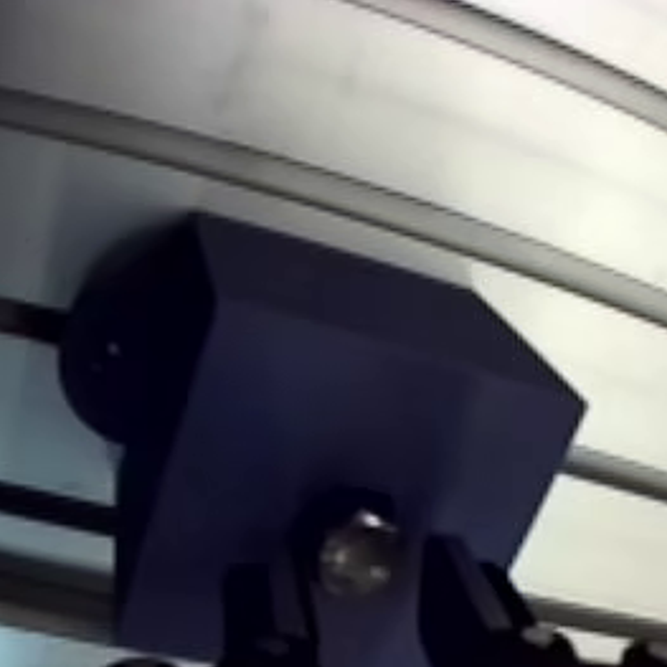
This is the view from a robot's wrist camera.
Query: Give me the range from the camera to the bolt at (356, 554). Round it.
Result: Around 17 centimeters.
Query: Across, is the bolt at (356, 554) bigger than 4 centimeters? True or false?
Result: False
